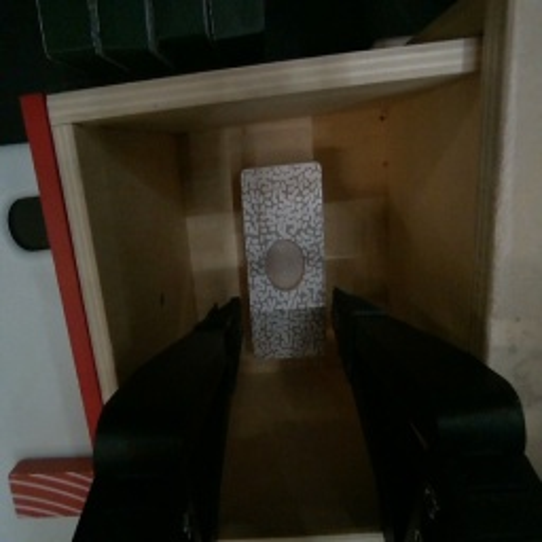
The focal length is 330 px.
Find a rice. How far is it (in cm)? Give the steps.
Position in the image: (282, 233)
Edge pixels: (249, 263), (323, 258)
Span in the image = √((323 - 249)² + (263 - 258)²) = 74 px
Actual span ≈ 3.4 cm
Distance from the camera = focal length · actual span / span in the image = 330 · 3.4 / 74 = 15.2 cm
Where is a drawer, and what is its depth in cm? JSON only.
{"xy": [128, 149], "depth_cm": 11.5}
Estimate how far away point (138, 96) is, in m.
0.081
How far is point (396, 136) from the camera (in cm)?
14.6
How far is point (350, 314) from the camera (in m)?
0.122
